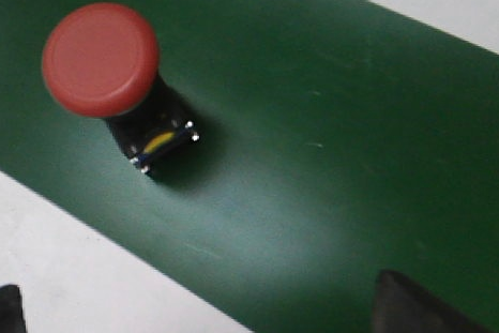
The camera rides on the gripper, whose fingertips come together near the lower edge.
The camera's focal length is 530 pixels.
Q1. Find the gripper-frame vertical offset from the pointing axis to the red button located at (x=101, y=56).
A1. 4.8cm up.

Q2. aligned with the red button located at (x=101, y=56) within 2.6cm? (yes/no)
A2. No.

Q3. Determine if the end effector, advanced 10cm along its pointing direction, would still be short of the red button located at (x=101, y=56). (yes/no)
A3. No.

